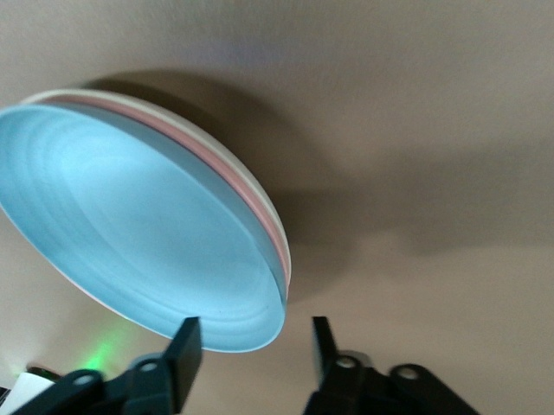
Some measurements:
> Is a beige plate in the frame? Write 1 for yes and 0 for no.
1
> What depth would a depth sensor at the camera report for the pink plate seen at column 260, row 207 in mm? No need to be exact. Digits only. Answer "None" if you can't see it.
162
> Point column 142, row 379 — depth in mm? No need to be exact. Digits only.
106
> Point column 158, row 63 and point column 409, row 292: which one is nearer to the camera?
point column 158, row 63
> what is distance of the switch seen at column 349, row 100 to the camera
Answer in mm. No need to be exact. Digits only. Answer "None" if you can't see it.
None
